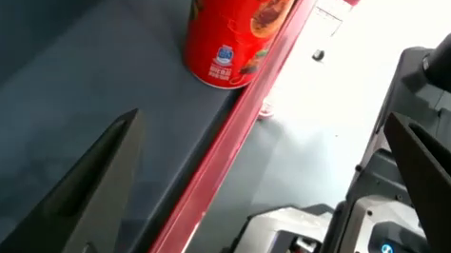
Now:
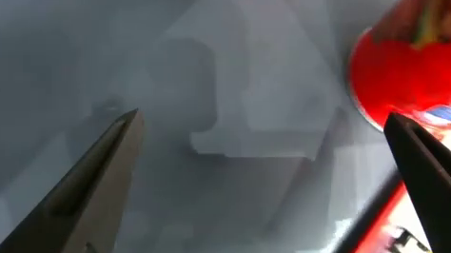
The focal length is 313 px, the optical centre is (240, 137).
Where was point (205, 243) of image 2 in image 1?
hidden
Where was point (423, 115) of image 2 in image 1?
[216, 59]
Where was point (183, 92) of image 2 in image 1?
[73, 73]
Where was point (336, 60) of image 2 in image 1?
[176, 48]
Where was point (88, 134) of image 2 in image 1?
[1, 105]
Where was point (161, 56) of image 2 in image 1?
[54, 54]
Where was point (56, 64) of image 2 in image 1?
out of view
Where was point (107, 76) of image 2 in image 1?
[13, 68]
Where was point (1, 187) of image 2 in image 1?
out of view
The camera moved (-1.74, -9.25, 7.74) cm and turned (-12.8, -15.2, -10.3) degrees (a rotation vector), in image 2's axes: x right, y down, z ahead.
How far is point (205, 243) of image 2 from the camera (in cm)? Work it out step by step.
Match in image 1: hidden, so can't triangulate
Depth by eye: about 14.2 cm
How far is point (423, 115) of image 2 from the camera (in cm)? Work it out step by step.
Match in image 1: (216, 59)
Lens distortion: small
Corrected for the turn = (216, 59) rotated by (12.8, 15.2, 10.3) degrees = (324, -19)
Parallax in y = -19 - 115 = -134 px
Pixels from centre = -19 - 137 = -156 px
Depth = (focal length * move down - pixels from centre * move ahead) / parallax = (313 * (-9.25) - (-156) * 7.74) / (-134) = (-2895.25 - (-1207.44)) / (-134) = -1687.81 / (-134) = 12.6 cm
